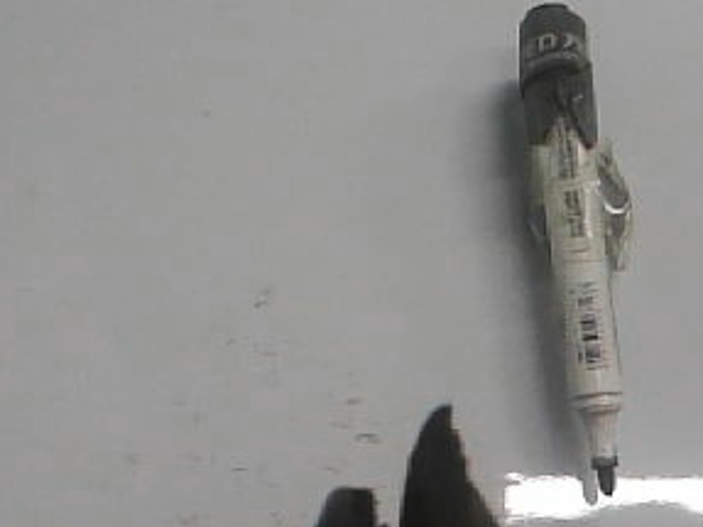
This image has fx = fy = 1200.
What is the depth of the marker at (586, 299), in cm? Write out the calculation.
True span ≈ 13.3 cm
Edges: (564, 7), (601, 488)
Apparent span = sqrt((601 - 564)^2 + (488 - 7)^2) = 482 px
Depth = focal length * true span / apparent span = 1200 * 13.3 / 482 = 33.1 cm
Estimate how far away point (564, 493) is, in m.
0.336
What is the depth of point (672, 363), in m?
0.343
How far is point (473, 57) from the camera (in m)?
0.363
